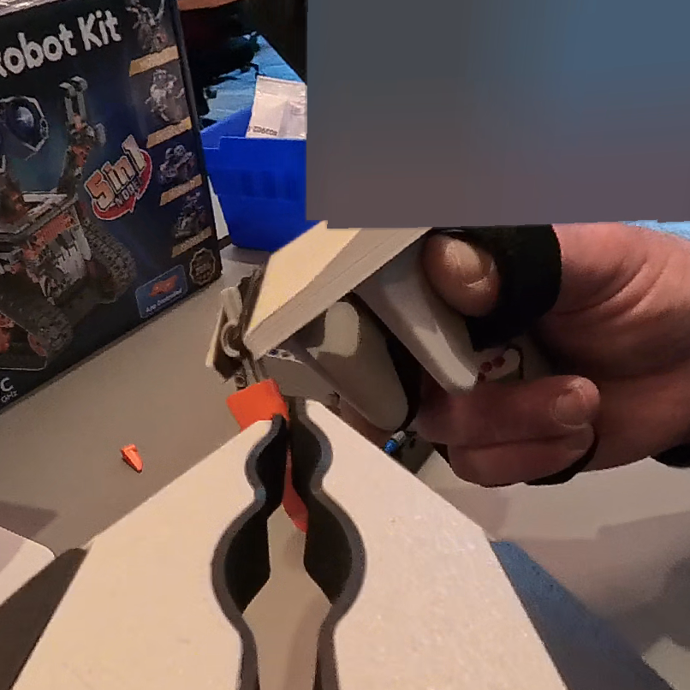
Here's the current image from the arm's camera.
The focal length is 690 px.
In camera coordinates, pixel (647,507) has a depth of 13.3 inches.
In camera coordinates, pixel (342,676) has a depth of 2.7 inches.
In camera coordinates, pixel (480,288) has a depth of 7.4 inches.
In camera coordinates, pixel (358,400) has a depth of 7.8 inches.
